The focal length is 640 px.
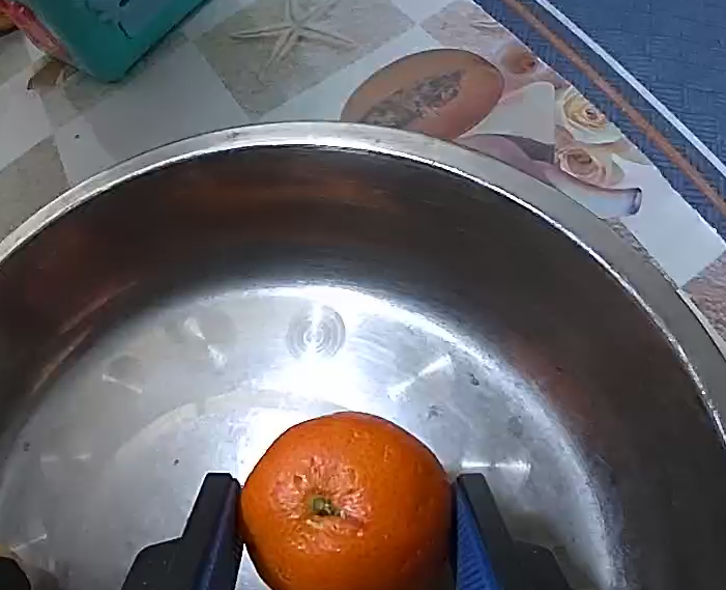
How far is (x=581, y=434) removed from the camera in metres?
0.14

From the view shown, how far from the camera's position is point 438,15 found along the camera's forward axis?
0.678 feet

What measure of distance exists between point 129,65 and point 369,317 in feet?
0.50

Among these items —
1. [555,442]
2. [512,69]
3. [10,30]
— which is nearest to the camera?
[555,442]

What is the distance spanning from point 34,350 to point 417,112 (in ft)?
0.45

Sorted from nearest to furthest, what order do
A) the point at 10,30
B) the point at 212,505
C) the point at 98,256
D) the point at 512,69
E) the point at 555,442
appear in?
the point at 212,505 < the point at 555,442 < the point at 98,256 < the point at 512,69 < the point at 10,30

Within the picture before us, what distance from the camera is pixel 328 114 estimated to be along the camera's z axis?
19.9 centimetres

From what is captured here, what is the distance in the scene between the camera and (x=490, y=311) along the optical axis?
0.15 m

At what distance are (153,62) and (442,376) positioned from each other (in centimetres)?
17.1

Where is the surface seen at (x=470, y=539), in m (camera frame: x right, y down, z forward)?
(0.019, 0.042, 0.102)

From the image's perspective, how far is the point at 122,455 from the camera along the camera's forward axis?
0.538 ft

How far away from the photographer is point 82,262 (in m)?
0.17

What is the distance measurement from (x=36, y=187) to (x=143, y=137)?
47 mm

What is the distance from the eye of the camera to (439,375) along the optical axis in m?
0.15

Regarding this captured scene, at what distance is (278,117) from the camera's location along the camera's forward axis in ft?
0.67

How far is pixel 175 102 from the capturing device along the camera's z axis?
21.9 cm

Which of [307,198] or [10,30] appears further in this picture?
[10,30]

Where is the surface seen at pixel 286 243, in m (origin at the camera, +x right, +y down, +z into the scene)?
(-0.020, -0.014, 0.168)

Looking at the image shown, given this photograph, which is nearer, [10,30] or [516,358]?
[516,358]

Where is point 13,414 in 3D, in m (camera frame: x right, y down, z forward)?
(-0.105, 0.035, 0.169)

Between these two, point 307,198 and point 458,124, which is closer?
point 307,198

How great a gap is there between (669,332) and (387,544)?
6.8 centimetres

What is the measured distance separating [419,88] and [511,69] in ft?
0.10
